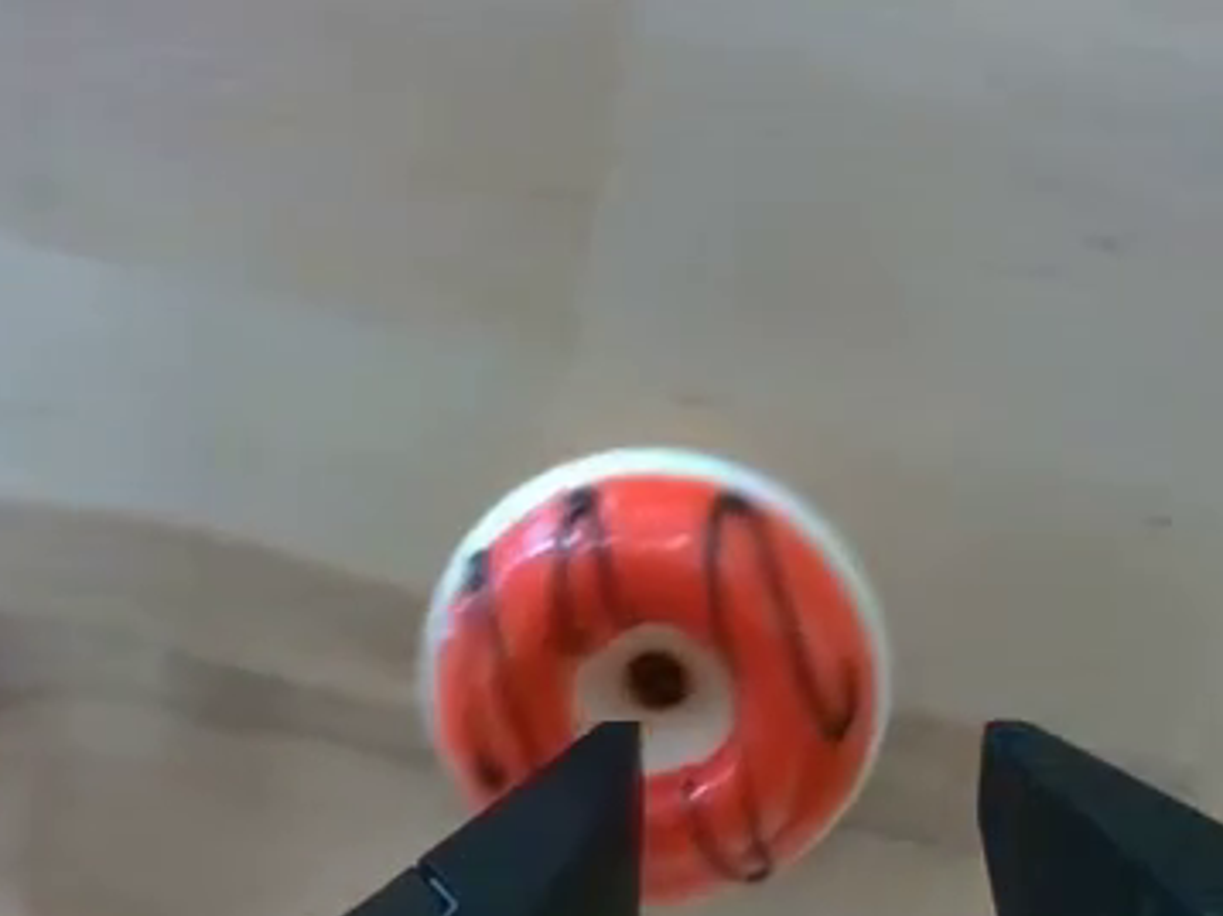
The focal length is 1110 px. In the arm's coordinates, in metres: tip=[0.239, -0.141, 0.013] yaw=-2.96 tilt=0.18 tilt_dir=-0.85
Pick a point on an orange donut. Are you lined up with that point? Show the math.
Orange donut: pixel (664, 668)
Going straight down, the gripper lands at: (832, 747)
Error right in the picture ~ -0.019 m
Error up in the picture ~ 0.008 m
Picture right, in the arm's axes = (cos(yaw), sin(yaw)) = (cos(-2.96), sin(-2.96)) = (-0.984, -0.181)
Picture up, in the arm's axes = (-sin(yaw), cos(yaw)) = (0.181, -0.984)
Move = error right * picture right + error up * picture up = -0.019 * (-0.984, -0.181) + 0.008 * (0.181, -0.984) = (0.020, -0.004) m
New position = tip + move = (0.239, -0.141) + (0.020, -0.004) = (0.259, -0.145) m
Length of the move = sqrt(0.020**2 + (-0.004)**2) = 0.02040 m
Lined up (within 0.02 m)? 0.02040 >= 0.02, so no
